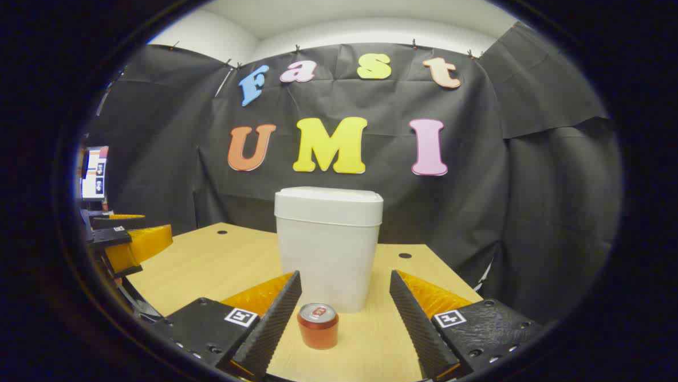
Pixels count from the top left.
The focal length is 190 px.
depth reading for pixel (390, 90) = 78.7 cm.
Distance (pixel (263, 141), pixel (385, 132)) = 64.0 cm.
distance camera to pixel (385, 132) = 79.2 cm.
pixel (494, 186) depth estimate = 64.3 cm.
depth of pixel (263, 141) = 91.2 cm.
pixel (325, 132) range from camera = 84.5 cm.
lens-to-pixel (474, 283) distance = 67.0 cm.
